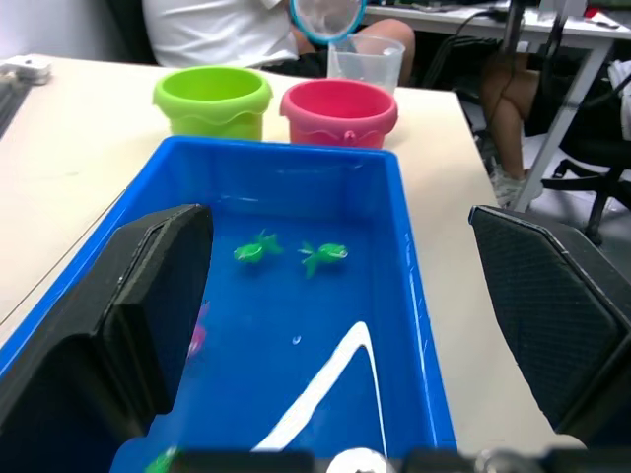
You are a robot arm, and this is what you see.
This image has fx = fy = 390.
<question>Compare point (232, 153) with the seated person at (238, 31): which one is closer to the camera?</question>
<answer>Point (232, 153), by the look of it.</answer>
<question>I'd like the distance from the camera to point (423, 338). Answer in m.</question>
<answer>It's about 0.182 meters away.</answer>
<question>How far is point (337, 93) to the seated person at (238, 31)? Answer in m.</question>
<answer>Around 0.573 meters, point to point.</answer>
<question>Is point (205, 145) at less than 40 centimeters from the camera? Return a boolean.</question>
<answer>True</answer>
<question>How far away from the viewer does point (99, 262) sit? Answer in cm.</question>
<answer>I'd estimate 6.3 centimeters.</answer>
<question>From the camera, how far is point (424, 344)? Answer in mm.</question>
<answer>It's 179 millimeters away.</answer>
